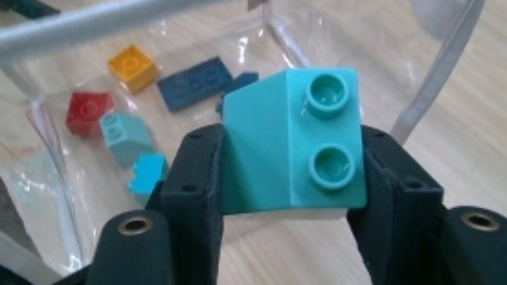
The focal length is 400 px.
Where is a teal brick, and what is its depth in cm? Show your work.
Pixel: (292, 168)
Opposite edges: (287, 71), (294, 208)
Size in pixels = √((294 − 287)² + (208 − 71)²) = 137 px
True size ≈ 2.9 cm
Distance = focal length × true size / size in pixels = 400 × 2.9 / 137 = 8.5 cm
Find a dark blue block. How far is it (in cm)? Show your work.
Pixel: (204, 79)
Opposite edges: (164, 97), (227, 71)
Size in pixels = √((227 − 164)² + (97 − 71)²) = 68 px
True size ≈ 6.0 cm
Distance = focal length × true size / size in pixels = 400 × 6.0 / 68 = 35.3 cm
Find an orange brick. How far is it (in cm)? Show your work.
Pixel: (133, 67)
Opposite edges: (119, 52), (147, 83)
Size in pixels = √((147 − 119)² + (83 − 52)²) = 42 px
True size ≈ 3.9 cm
Distance = focal length × true size / size in pixels = 400 × 3.9 / 42 = 37.1 cm
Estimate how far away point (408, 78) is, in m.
0.369
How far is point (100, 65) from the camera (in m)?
0.387
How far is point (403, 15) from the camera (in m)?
0.413
